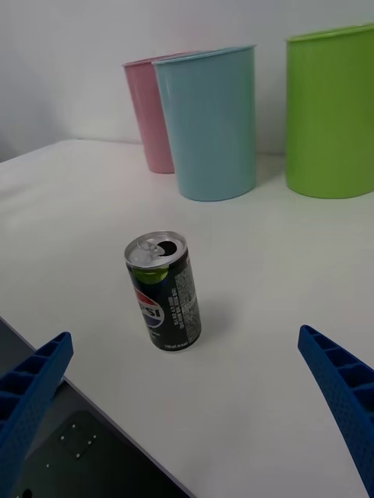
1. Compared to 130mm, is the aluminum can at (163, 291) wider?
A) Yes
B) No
B
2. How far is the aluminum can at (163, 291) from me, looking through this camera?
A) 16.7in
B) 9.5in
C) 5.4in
B
